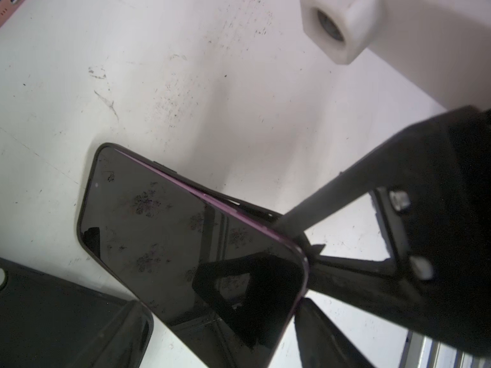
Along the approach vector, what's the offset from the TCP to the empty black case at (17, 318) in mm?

32 mm.

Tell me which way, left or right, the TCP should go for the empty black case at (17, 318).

Left.

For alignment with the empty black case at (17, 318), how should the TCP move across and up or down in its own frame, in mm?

Left 140 mm, down 54 mm.

